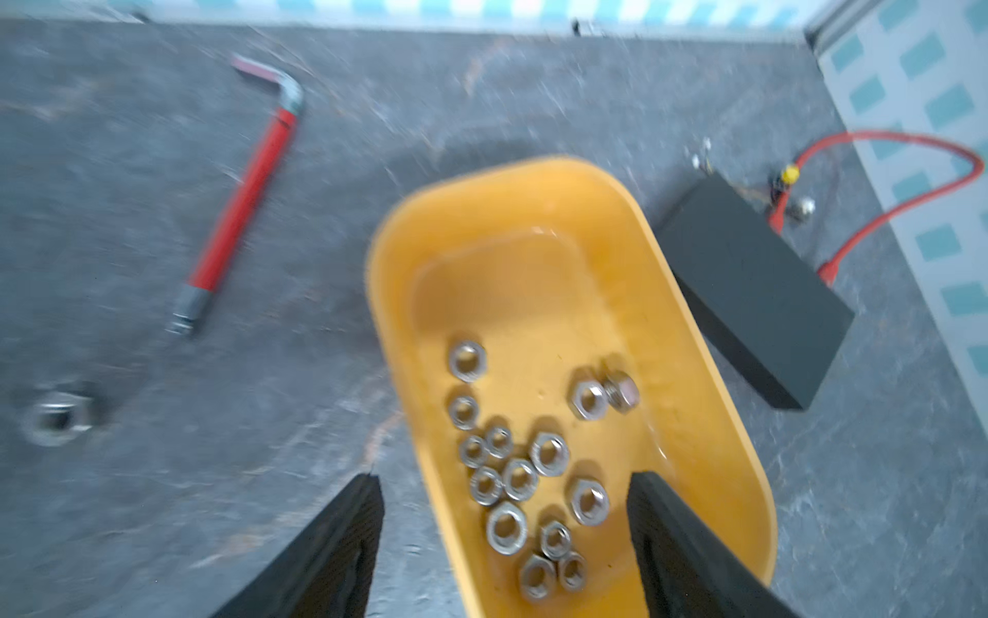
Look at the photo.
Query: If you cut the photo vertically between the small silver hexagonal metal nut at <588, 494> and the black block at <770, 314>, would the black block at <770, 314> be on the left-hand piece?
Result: no
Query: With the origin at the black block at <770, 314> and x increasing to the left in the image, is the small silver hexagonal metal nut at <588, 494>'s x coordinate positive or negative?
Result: positive
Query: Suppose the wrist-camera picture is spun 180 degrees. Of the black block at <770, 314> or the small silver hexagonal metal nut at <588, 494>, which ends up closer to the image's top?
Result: the small silver hexagonal metal nut
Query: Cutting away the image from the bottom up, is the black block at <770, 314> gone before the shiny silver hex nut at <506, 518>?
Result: no
